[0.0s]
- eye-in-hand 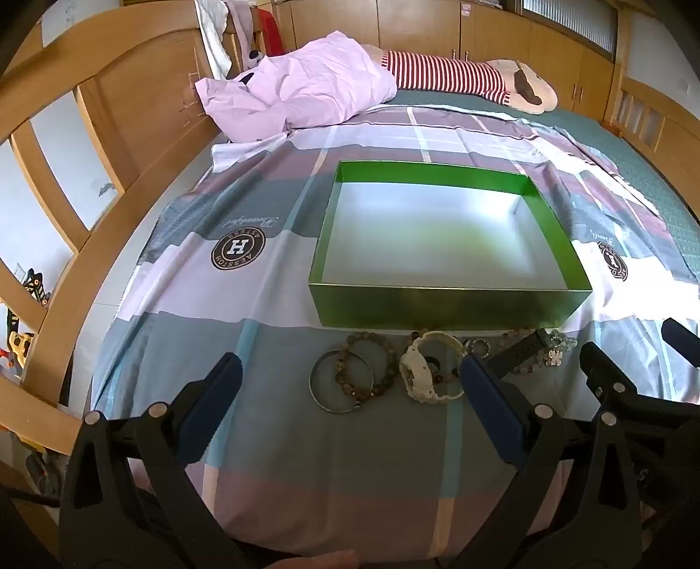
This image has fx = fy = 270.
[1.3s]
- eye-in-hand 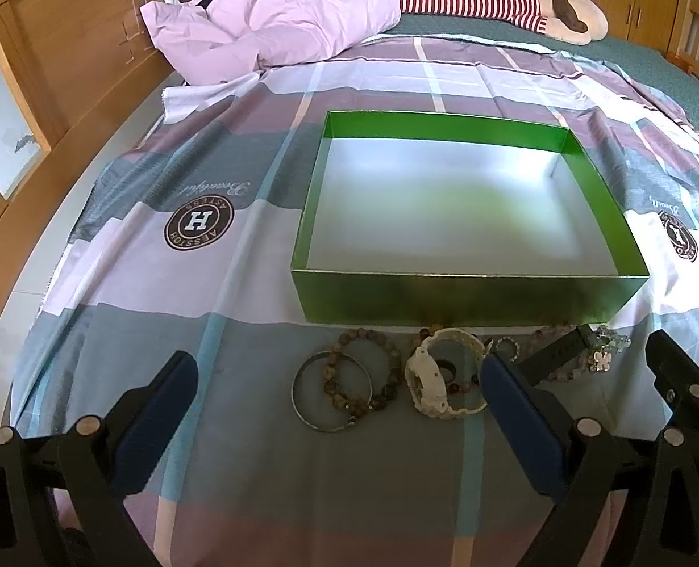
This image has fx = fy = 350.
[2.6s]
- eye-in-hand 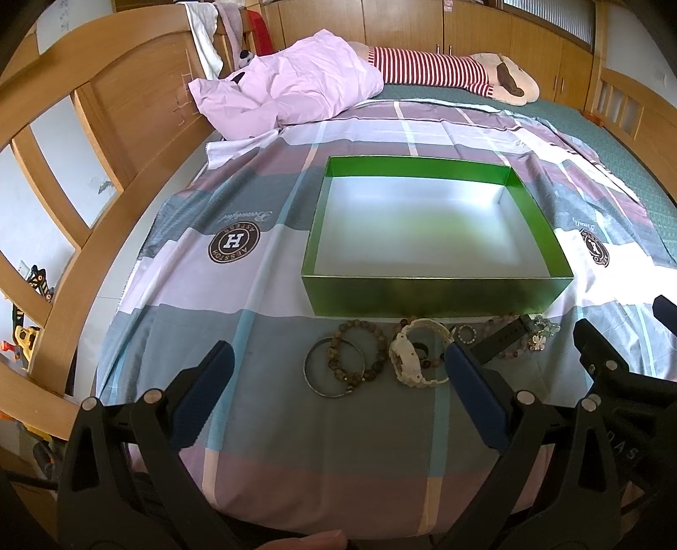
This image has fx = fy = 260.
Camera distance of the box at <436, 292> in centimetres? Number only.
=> 21.5
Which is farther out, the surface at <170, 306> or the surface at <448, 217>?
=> surface at <448, 217>
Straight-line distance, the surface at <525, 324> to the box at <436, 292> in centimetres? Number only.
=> 10.7
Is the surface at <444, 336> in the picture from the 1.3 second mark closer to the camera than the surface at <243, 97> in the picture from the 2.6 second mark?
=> Yep
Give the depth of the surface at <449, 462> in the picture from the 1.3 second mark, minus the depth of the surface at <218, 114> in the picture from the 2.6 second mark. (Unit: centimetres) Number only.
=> -27.2
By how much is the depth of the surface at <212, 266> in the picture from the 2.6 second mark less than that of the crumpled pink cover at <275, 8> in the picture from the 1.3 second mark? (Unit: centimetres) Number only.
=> 17.3
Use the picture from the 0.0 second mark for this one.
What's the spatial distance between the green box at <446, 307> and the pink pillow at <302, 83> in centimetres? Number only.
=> 63.1
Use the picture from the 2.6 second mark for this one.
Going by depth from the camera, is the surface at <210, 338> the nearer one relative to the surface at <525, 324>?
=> Nope
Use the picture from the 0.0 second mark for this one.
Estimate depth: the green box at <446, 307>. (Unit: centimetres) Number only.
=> 21.7
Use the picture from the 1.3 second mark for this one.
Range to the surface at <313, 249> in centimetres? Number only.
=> 31.3
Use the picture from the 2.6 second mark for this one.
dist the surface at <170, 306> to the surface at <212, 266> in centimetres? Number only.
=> 8.1
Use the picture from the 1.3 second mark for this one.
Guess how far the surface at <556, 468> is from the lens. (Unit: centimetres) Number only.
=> 6.2
